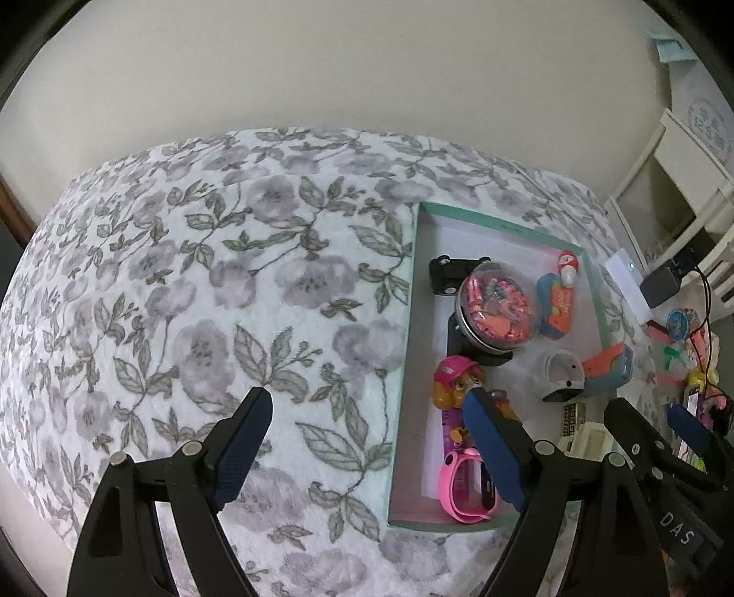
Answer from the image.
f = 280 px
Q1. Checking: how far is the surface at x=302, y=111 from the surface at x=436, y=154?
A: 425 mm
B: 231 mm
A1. B

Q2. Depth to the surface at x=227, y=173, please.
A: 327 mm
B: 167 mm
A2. A

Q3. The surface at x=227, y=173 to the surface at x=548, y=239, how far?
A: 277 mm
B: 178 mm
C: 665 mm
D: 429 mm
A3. D

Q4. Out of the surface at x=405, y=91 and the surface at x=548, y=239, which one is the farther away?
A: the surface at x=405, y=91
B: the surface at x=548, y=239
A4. A

